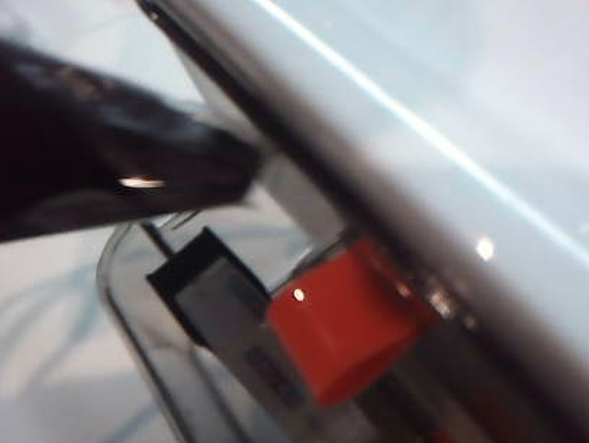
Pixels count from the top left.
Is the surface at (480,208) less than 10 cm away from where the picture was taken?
Yes.

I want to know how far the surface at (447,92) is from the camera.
It's roughly 7 cm from the lens.

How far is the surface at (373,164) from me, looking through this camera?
I'd say 7 cm.

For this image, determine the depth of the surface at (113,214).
Depth: 10 cm.

